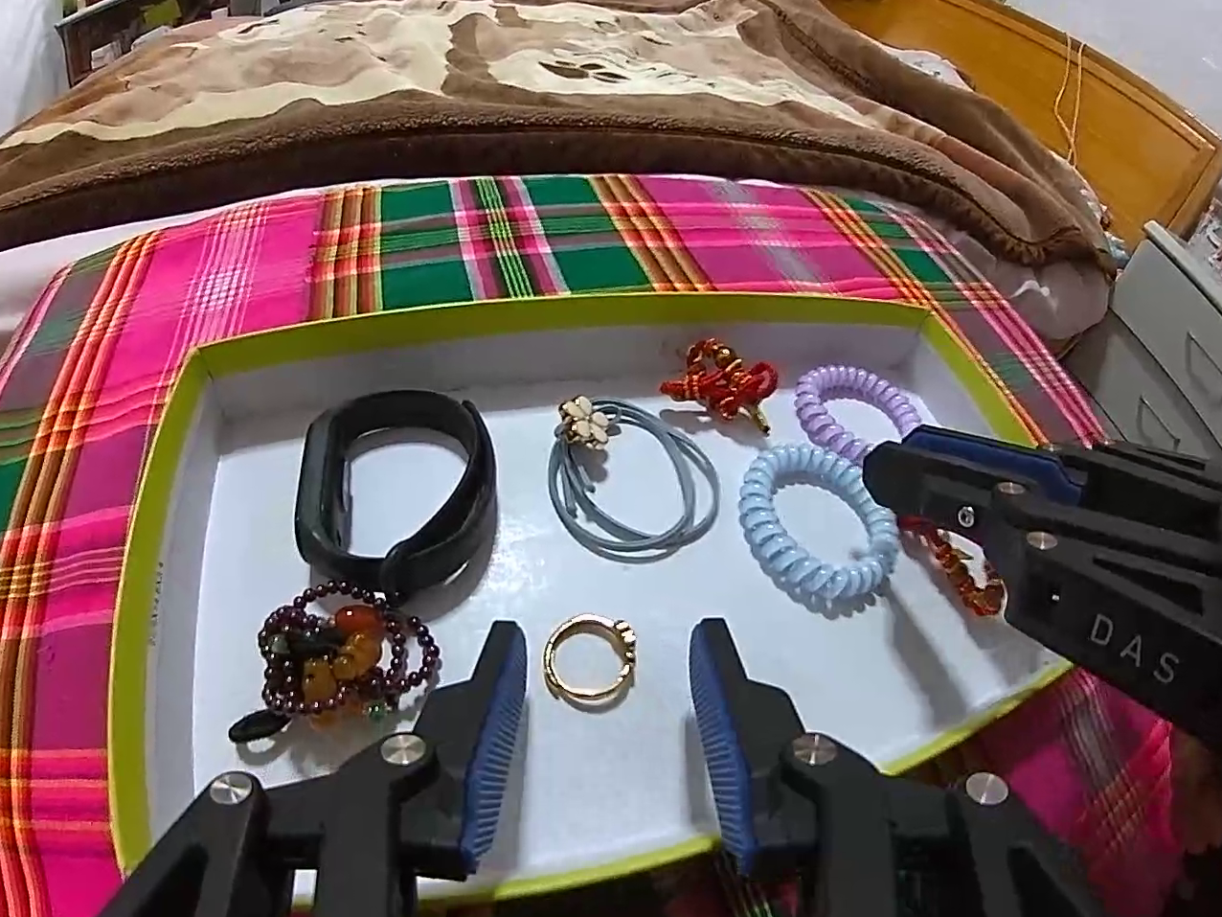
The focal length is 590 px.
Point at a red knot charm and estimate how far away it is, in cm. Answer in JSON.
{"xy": [720, 381], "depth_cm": 19.0}
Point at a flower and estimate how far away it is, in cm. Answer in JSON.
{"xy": [634, 487], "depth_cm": 17.5}
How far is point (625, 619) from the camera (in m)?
0.150
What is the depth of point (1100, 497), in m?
0.128
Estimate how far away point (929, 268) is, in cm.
30.6
